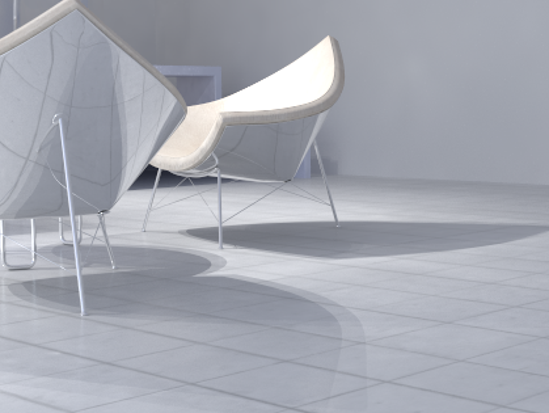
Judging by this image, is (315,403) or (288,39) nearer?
(315,403)

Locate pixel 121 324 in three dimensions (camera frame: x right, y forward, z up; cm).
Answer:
(-35, 266, -27)

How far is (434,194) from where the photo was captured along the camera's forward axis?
617 cm

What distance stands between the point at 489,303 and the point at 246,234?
170 cm

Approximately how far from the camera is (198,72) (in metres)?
7.95

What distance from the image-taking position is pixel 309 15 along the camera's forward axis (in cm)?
803

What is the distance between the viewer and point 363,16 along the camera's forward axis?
7684 mm

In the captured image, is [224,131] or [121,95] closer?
[121,95]

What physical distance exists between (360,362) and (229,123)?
1.75 m

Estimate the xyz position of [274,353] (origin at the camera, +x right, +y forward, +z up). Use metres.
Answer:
(0.00, 2.34, -0.29)

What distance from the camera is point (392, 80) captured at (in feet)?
24.8

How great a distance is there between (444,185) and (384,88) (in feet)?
3.47

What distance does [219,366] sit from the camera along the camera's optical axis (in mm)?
2229

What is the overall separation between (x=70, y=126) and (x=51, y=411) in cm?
112

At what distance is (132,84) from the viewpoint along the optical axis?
9.61 feet

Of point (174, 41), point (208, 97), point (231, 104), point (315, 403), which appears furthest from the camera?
point (174, 41)

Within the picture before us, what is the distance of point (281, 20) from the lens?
27.0 feet

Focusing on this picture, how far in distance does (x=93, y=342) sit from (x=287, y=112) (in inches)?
65.8

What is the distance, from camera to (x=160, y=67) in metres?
7.72

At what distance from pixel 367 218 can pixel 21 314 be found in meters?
2.40

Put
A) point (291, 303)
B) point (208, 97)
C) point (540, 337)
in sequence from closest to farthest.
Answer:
1. point (540, 337)
2. point (291, 303)
3. point (208, 97)

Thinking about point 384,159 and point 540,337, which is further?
point 384,159

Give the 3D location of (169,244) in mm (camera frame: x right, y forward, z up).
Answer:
(-372, 4141, -135)
